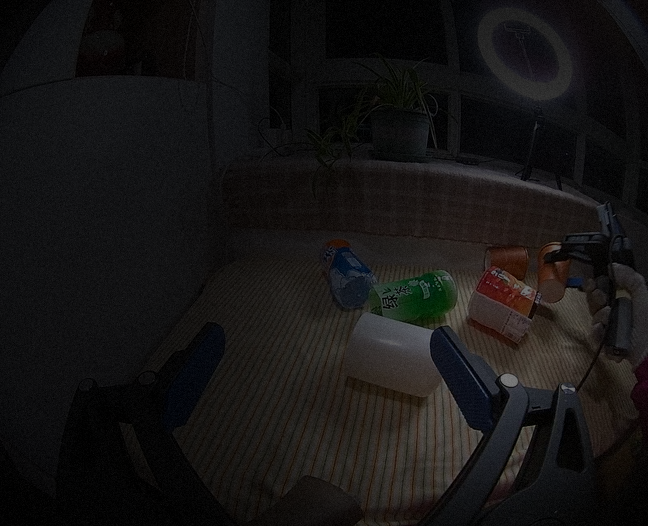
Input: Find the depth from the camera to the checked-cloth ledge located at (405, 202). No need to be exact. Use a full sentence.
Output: The checked-cloth ledge located at (405, 202) is at a depth of 42 cm.
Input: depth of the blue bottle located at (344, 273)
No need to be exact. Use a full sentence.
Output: In camera coordinates, the blue bottle located at (344, 273) has a depth of 35 cm.
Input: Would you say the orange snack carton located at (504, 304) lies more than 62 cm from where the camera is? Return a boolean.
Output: false
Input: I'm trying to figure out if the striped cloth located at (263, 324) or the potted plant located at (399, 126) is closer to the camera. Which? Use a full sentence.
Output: Out of the striped cloth located at (263, 324) and the potted plant located at (399, 126), closest to the camera is the striped cloth.
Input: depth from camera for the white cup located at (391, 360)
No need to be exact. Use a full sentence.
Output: The range from the camera to the white cup located at (391, 360) is 21 cm.
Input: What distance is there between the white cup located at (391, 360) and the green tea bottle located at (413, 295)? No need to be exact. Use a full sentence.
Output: The white cup located at (391, 360) and the green tea bottle located at (413, 295) are 12 cm apart.
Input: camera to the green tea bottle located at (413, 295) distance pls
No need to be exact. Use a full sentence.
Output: The estimated depth of the green tea bottle located at (413, 295) from the camera is 30 cm.
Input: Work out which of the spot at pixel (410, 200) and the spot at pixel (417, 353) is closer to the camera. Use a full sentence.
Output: Looking at the spot at pixel (410, 200) and the spot at pixel (417, 353), the camera sits closer to the spot at pixel (417, 353).
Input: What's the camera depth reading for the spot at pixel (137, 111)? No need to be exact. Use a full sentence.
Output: In camera coordinates, the spot at pixel (137, 111) has a depth of 24 cm.
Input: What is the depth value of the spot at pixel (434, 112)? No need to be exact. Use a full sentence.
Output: The spot at pixel (434, 112) is at a depth of 94 cm.
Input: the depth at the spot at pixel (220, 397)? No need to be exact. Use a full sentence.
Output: Seen from the camera, the spot at pixel (220, 397) lies at a depth of 22 cm.
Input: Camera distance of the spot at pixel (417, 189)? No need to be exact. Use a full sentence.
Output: Along the camera's viewing axis, the spot at pixel (417, 189) is 41 cm out.
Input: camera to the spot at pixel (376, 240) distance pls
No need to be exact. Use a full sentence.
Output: Measured from the camera, the spot at pixel (376, 240) is 47 cm away.
